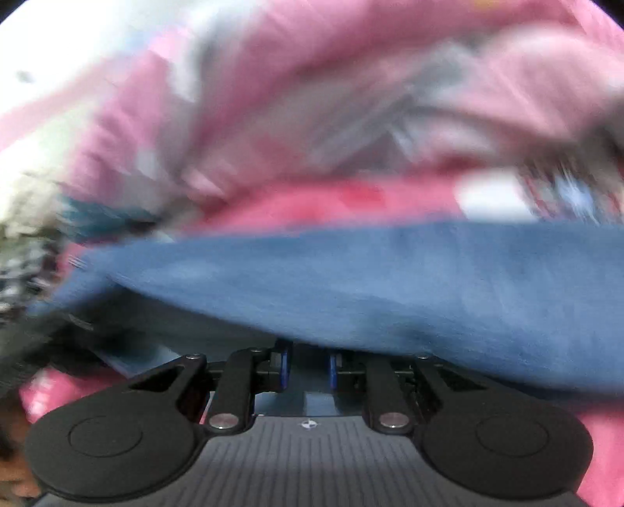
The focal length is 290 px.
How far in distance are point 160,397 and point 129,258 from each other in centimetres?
32.2

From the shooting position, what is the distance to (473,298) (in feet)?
0.489

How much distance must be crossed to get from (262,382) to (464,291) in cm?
12.7

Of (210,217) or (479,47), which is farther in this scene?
(210,217)

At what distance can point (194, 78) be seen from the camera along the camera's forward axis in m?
0.242

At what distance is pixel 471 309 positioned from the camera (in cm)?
14.3

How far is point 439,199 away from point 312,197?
13.9 centimetres

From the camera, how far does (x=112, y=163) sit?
31.4 cm

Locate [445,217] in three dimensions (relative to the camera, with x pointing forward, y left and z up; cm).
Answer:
(20.3, -10.3, 3.9)

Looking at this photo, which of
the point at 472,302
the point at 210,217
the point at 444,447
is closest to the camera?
the point at 444,447

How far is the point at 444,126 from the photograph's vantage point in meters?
0.247

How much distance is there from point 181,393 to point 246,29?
309 millimetres

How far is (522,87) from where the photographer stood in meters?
0.188

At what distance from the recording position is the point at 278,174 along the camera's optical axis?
0.337 meters

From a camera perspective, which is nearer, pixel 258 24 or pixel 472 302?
pixel 472 302

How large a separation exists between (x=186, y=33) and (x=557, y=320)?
1.363 ft

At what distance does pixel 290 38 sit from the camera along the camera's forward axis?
22.1cm

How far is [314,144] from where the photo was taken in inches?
12.28

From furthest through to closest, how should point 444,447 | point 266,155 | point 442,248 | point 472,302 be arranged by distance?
point 266,155 > point 442,248 > point 472,302 > point 444,447

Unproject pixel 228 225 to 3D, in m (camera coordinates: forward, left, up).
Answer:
(0.347, 0.098, 0.052)

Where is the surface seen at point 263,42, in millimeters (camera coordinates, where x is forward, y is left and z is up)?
(223, 45, 223)

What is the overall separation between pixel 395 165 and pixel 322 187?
3.55 inches

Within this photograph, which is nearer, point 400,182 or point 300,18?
point 300,18
